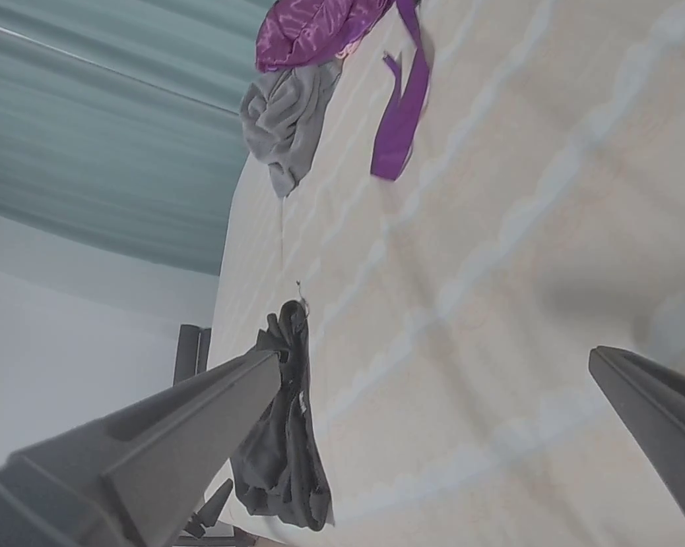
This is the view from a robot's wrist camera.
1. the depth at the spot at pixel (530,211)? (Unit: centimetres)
around 13.0 centimetres
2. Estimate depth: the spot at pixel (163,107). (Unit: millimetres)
around 1691 millimetres
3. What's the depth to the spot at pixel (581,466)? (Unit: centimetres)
around 9.8 centimetres
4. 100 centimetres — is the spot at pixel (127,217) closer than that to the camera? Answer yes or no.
no
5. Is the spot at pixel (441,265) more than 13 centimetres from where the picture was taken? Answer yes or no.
yes
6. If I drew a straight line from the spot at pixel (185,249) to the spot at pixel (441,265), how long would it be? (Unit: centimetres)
around 284.8 centimetres
